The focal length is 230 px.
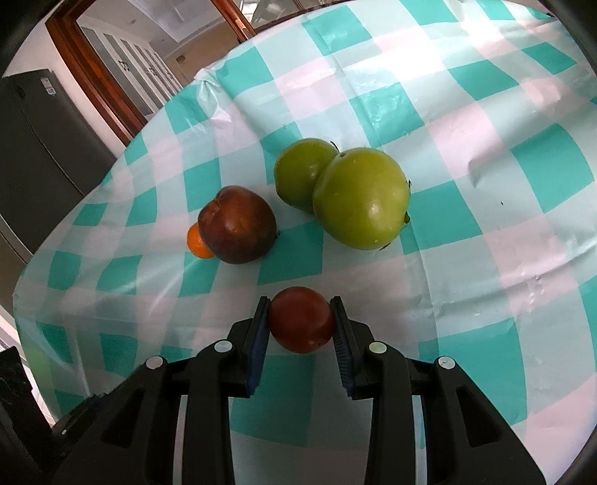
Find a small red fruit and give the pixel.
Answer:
[301,319]

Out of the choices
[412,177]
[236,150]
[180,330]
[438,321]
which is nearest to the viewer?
[438,321]

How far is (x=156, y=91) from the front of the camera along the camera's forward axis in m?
1.39

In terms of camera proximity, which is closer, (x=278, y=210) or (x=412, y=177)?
(x=412, y=177)

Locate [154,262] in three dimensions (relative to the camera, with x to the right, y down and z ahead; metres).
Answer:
(-0.165, 0.017, 0.225)

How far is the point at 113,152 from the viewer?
78.0 cm

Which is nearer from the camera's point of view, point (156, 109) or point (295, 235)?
point (295, 235)

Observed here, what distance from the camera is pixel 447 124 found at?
14.1 cm

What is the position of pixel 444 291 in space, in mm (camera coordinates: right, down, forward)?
(78, 24, 105)

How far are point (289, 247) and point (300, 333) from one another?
0.322ft

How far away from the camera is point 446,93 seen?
0.467 feet

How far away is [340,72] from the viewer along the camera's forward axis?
0.17 m

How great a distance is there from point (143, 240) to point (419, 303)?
30.2 centimetres

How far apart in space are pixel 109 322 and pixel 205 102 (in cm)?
28.4

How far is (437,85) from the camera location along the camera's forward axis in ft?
0.48

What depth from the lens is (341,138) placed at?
0.20 meters

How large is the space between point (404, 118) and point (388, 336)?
18.3 cm

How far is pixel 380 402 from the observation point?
52 millimetres
